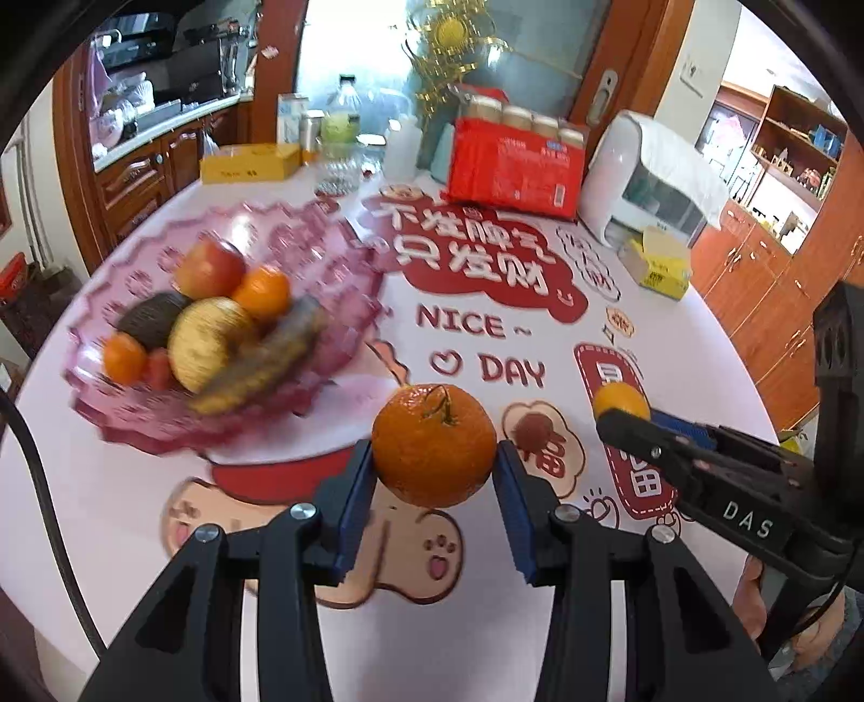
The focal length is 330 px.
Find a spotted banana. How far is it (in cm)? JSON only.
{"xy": [259, 362], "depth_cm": 18.3}
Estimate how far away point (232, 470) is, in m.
0.193
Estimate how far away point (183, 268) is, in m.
0.223
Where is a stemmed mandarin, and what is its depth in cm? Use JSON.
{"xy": [433, 443], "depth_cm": 9.9}
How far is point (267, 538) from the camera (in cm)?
6.3
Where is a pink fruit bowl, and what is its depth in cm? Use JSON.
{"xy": [323, 259], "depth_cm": 28.5}
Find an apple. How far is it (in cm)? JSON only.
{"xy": [211, 268], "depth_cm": 22.8}
